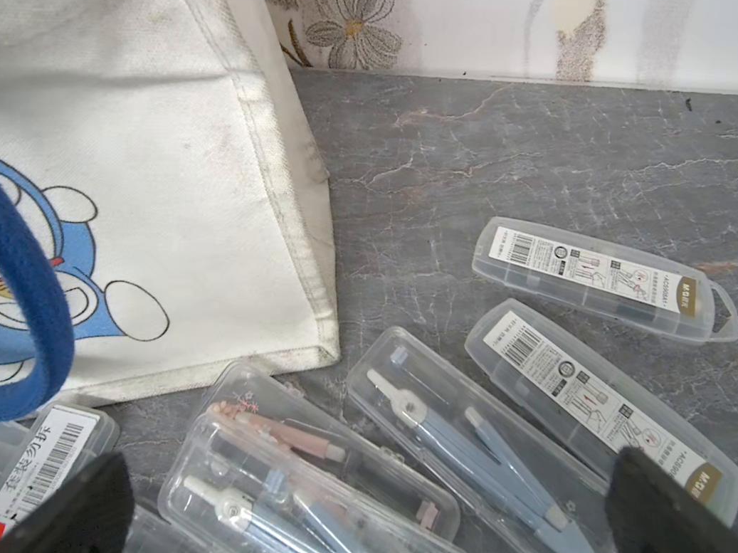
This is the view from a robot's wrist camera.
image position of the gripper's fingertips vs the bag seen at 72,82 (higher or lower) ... Lower.
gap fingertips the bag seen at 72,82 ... 0.15 meters.
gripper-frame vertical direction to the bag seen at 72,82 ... Up.
